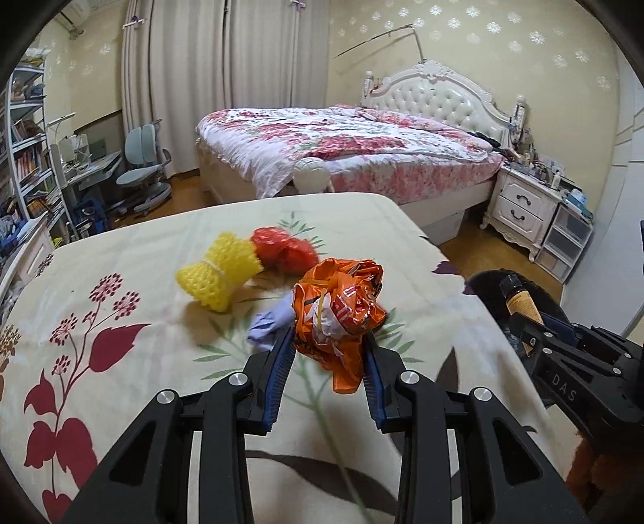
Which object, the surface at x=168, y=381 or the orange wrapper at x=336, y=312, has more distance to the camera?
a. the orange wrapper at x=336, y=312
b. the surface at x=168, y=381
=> b
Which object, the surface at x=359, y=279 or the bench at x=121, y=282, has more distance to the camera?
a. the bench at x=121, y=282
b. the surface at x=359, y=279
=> a
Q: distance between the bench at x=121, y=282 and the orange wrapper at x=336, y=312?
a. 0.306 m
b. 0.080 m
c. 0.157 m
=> a
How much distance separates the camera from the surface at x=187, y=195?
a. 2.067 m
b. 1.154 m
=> a
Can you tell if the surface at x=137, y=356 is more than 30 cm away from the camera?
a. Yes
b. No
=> b
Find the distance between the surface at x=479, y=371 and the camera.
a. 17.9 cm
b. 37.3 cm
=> a
